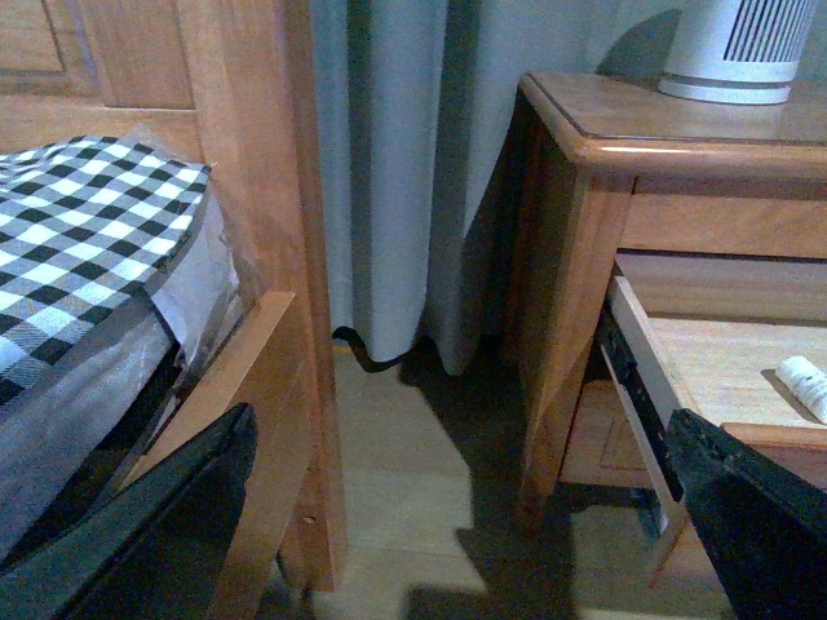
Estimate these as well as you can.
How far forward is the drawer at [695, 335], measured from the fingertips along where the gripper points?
28.2 centimetres
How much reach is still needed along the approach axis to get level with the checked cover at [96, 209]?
17.8 centimetres
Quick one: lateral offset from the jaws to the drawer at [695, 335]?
right by 22.5 centimetres
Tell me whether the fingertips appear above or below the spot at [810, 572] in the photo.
above
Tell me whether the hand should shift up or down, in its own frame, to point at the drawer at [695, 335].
down
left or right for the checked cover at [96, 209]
left
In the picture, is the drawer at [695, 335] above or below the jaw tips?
above
